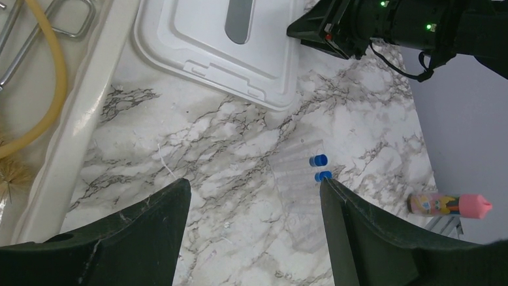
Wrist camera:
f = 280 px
Facing the camera, which way do I nudge the blue cap at pixel [318, 161] so it gets nearer the lid at pixel [211, 31], my right or left? Answer in JSON. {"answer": "right"}
After rotating the frame by 180°, which direction from the blue cap at pixel [318, 161], left or right, would you look to find the lid at pixel [211, 31]? Answer in JSON. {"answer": "right"}
If you slide a card upward over the picture from the bottom, which of the blue cap at pixel [318, 161] or the lid at pixel [211, 31] disappears sooner? Answer in JSON. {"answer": "the blue cap"}
